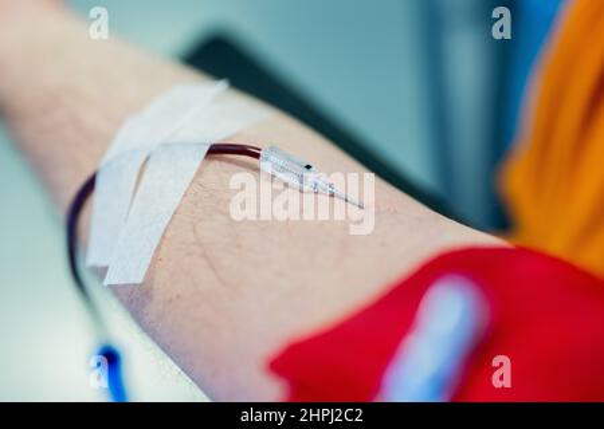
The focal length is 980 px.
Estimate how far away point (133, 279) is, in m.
0.370
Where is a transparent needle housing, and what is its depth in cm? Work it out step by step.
Pixel: (298, 173)
Endpoints: (261, 153), (361, 207)
Size in the image = √((361 - 261)² + (207 - 153)²) = 114 px
Actual size ≈ 4.3 cm
Depth = focal length · actual size / size in the image = 980 · 4.3 / 114 = 37.0 cm
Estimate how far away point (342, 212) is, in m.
0.357
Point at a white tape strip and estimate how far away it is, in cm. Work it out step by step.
Pixel: (172, 184)
Endpoints: (105, 283), (230, 97)
Size in the image = √((230 - 105)² + (283 - 97)²) = 224 px
Actual size ≈ 8.6 cm
Depth = focal length · actual size / size in the image = 980 · 8.6 / 224 = 37.6 cm
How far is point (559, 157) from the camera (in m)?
0.489
